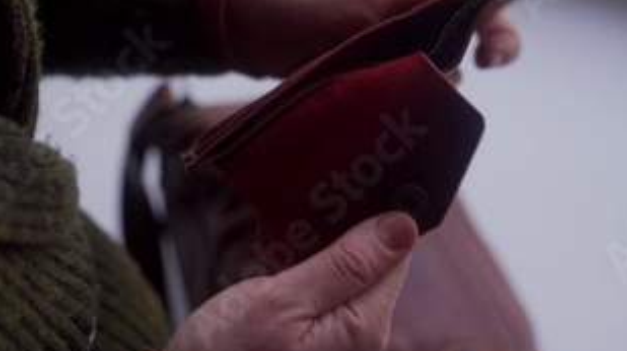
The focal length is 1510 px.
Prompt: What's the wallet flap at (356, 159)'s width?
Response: Roughly 10.4 centimeters.

